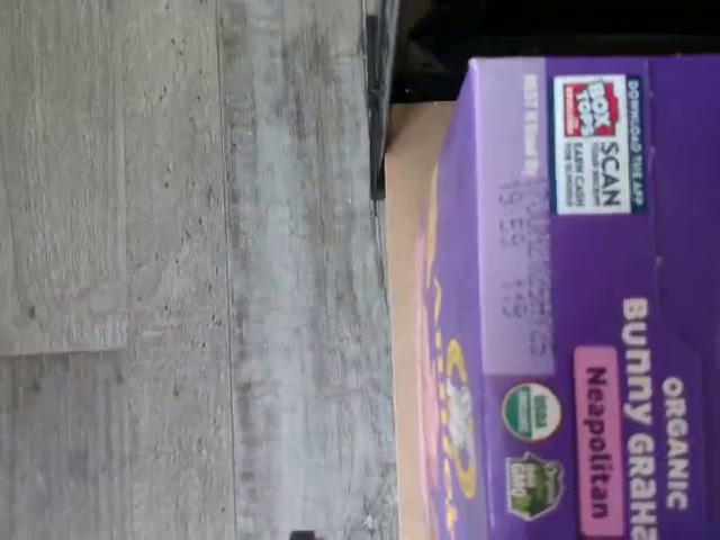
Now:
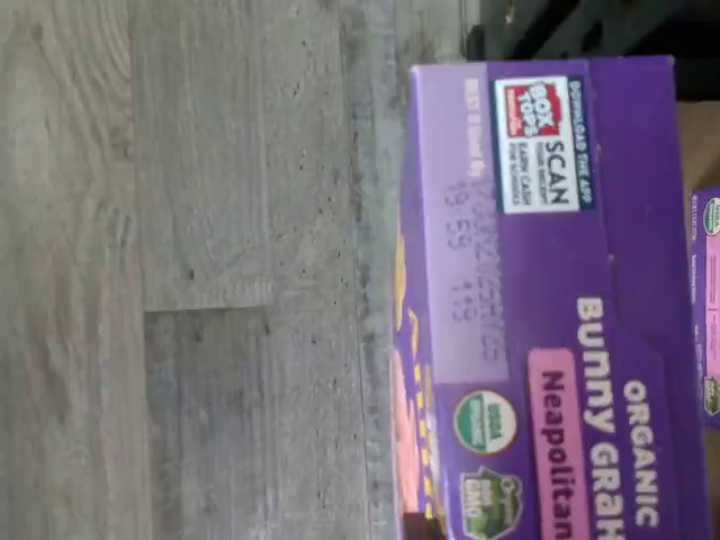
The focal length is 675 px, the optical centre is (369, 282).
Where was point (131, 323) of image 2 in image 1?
out of view
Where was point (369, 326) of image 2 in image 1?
[245, 373]
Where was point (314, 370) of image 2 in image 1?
[175, 427]
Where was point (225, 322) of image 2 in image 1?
[70, 368]
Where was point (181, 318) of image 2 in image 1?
[19, 365]
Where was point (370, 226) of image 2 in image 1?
[249, 253]
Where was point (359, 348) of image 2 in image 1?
[232, 400]
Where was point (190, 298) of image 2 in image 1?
[30, 340]
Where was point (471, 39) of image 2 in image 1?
[367, 31]
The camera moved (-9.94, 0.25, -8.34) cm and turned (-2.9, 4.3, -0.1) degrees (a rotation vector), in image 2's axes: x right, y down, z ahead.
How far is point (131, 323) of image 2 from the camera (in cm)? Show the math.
Match in image 1: out of view, so can't triangulate
Depth: about 44.9 cm
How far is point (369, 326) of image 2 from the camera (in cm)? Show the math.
Match in image 1: (245, 373)
Lens distortion: small
Corrected for the turn = (245, 373) rotated by (2.9, -4.3, 0.1) degrees = (193, 339)
Parallax in x = 193 - 369 = -176 px
Pixels from centre = 193 - 369 = -176 px
Depth = (focal length * move right - pixels from centre * move ahead) / parallax = (675 * (-9.94) - (-176) * (-8.34)) / (-176) = (-6709.5 - 1467.84) / (-176) = -8177.34 / (-176) = 46.5 cm
